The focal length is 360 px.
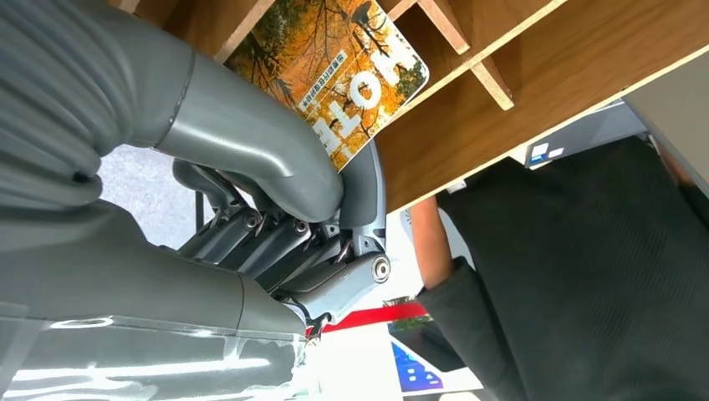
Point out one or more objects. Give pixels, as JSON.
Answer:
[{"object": "card", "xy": [334, 75]}]

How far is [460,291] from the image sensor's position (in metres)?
0.564
